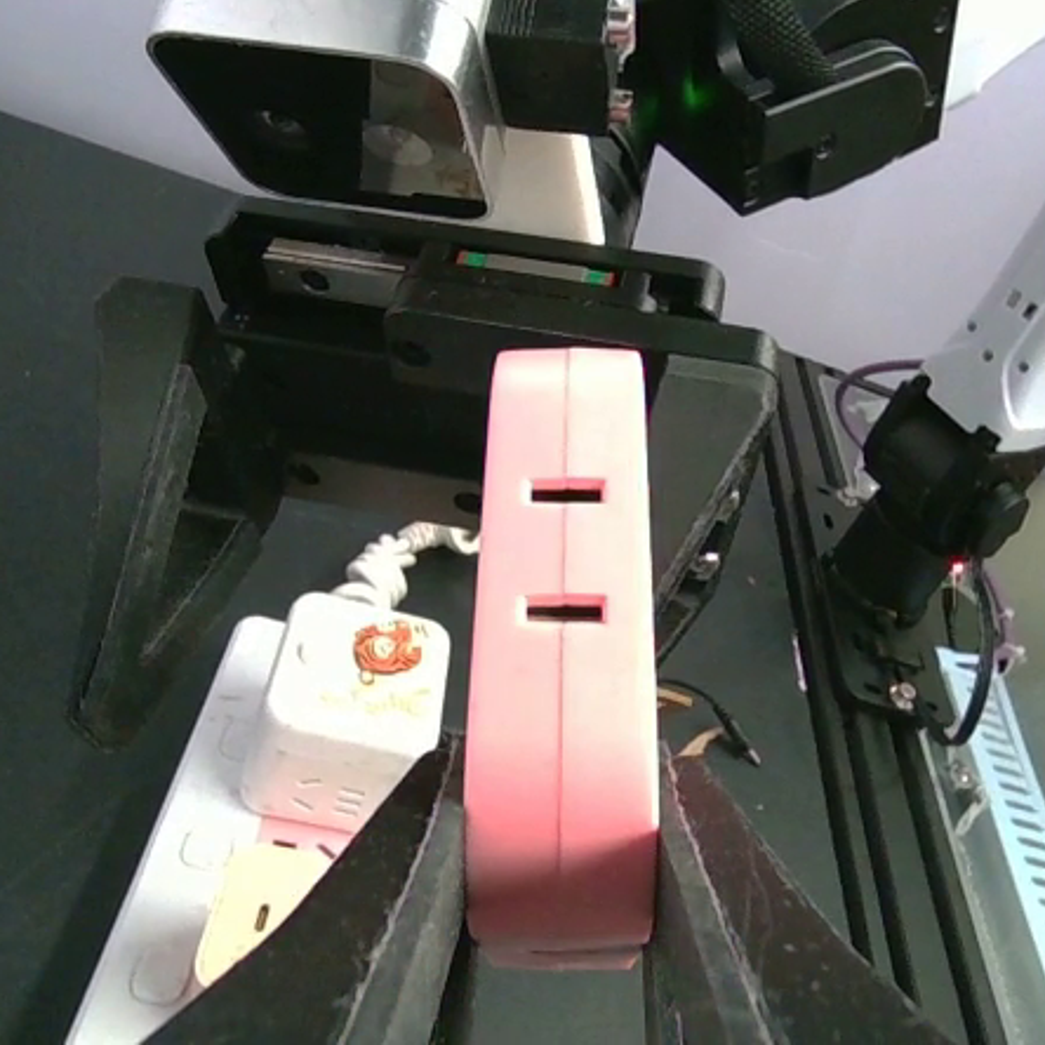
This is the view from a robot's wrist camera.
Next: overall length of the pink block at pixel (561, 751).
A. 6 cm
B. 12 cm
A.
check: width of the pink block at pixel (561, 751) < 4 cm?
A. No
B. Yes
B.
